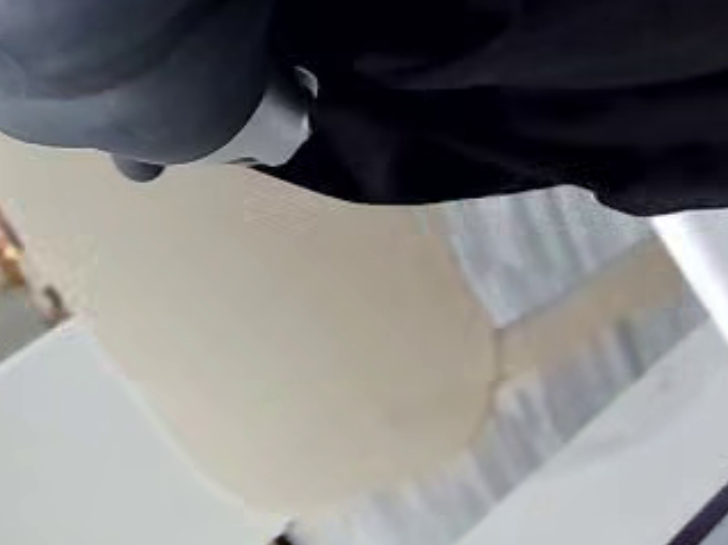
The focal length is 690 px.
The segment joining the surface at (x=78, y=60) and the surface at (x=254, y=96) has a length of 32mm.
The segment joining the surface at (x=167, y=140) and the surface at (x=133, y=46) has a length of 20mm.
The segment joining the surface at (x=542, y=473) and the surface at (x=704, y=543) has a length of 94mm.
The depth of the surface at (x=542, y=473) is 478mm.
